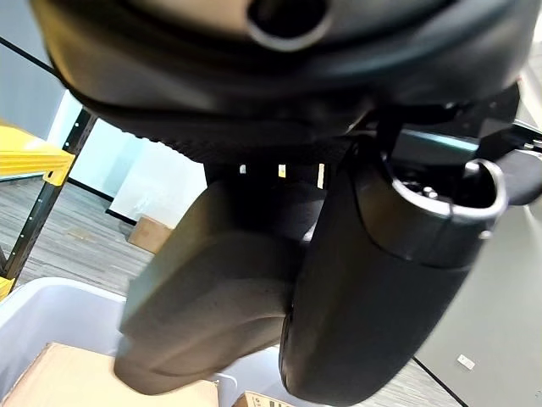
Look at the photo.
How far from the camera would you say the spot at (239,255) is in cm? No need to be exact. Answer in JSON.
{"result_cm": 9}
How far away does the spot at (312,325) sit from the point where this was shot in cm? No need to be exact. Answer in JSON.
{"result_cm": 8}
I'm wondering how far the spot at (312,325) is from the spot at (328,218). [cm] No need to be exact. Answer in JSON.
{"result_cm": 3}
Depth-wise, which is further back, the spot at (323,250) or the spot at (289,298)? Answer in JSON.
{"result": "spot at (289,298)"}
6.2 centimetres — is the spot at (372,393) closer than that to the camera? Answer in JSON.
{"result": false}
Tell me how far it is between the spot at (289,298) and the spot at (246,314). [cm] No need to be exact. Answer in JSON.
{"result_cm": 2}
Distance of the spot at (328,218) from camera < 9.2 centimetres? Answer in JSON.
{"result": true}
